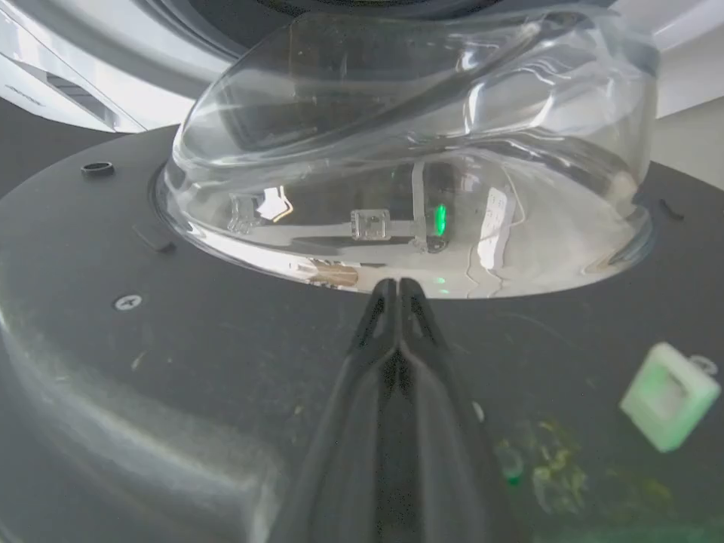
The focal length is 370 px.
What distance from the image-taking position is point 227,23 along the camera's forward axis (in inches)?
12.52

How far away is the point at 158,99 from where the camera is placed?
1.333 ft

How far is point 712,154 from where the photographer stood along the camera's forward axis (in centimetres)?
43.7

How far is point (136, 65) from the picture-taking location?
0.365m

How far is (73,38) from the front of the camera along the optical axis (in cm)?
32.7

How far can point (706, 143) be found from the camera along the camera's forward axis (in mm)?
442

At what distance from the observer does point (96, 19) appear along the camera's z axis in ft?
1.026

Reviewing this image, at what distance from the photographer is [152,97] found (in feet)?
1.324

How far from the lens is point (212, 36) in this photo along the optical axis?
32.6 centimetres
